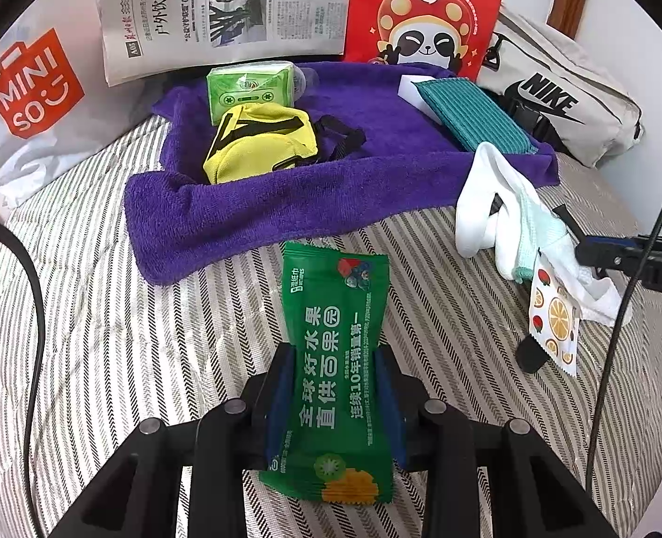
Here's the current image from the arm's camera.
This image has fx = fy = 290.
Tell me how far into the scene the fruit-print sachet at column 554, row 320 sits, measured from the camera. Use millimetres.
About 126mm from the camera.
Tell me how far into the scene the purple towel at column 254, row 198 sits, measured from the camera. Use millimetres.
About 134mm from the camera.
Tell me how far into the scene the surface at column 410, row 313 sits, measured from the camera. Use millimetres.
About 143mm from the camera.
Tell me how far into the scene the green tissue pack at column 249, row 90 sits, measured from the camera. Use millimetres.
About 195mm from the camera.
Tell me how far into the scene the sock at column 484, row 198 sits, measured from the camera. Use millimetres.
About 165mm from the camera.
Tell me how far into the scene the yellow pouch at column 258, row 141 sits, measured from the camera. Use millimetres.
About 146mm from the camera.
